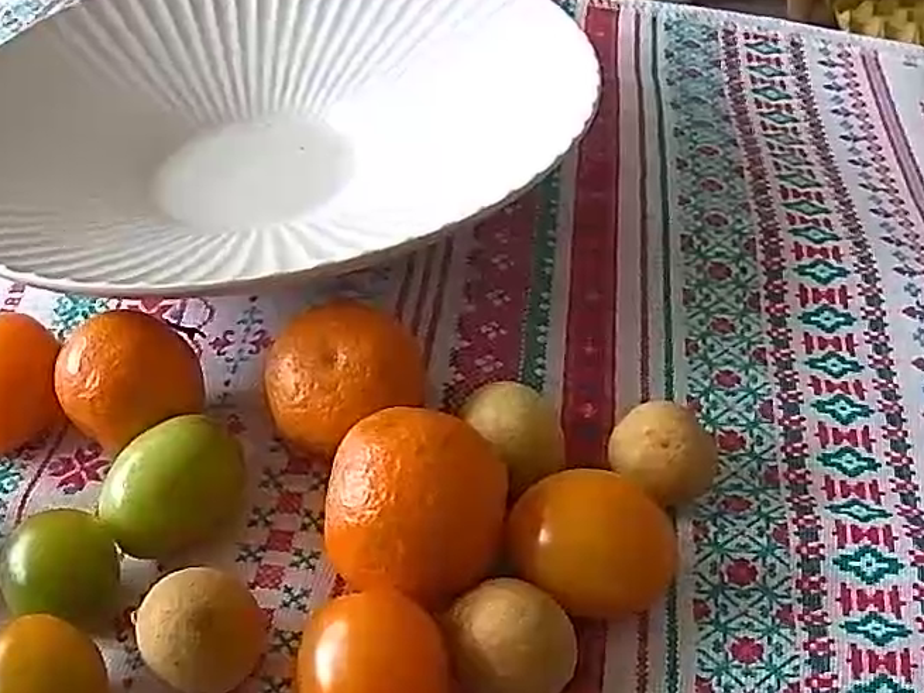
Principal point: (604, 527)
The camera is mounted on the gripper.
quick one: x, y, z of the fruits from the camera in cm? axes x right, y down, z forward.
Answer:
(-4.1, 0.3, 19.9)
